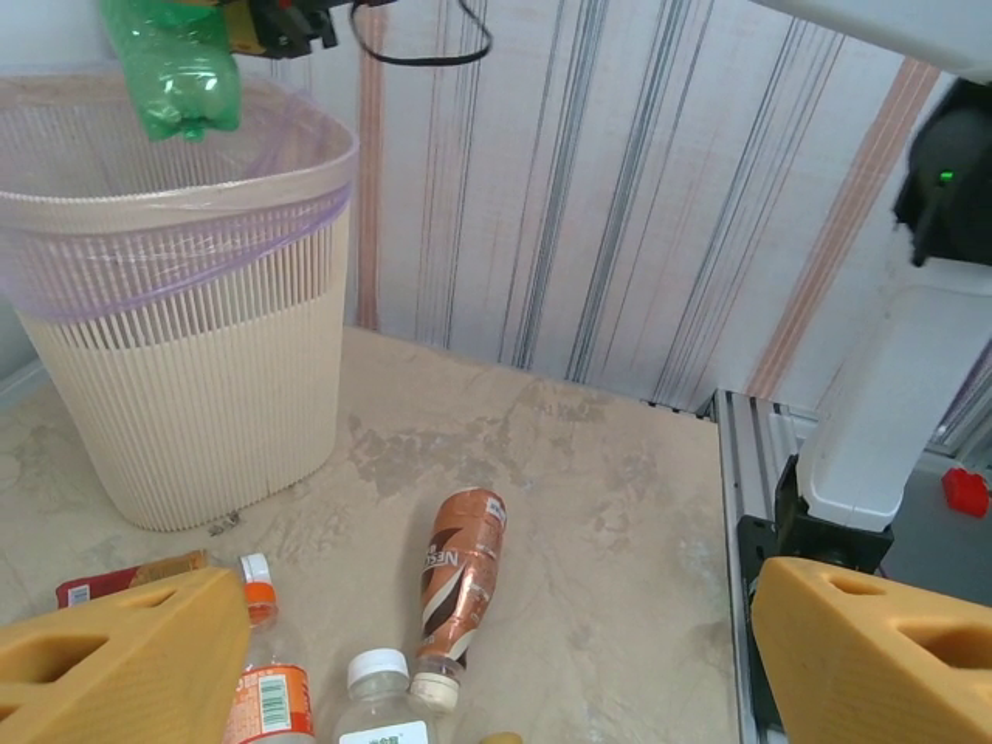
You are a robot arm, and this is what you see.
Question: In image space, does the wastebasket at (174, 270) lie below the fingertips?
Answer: No.

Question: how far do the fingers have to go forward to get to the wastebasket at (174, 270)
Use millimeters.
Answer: 274 mm.

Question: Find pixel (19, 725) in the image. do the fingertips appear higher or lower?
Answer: Higher.

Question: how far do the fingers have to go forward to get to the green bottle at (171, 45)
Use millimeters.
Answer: 282 mm.

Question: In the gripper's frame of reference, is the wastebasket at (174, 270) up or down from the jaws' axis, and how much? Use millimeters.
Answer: Down by 32 mm.

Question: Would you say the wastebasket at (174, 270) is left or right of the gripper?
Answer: Left.

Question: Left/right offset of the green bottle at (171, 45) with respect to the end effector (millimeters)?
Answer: Left by 169 mm.

